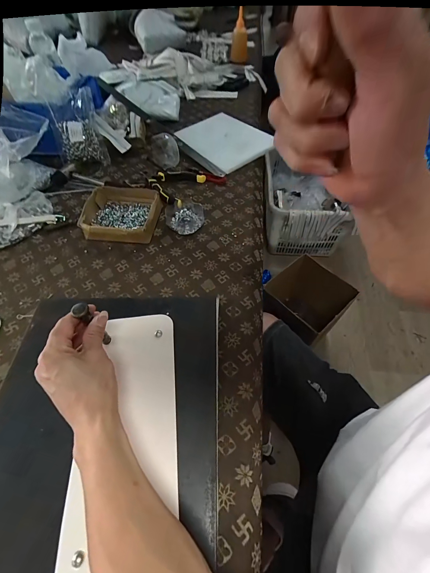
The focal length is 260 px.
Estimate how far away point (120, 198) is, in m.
0.525
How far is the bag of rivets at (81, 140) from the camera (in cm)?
64.1
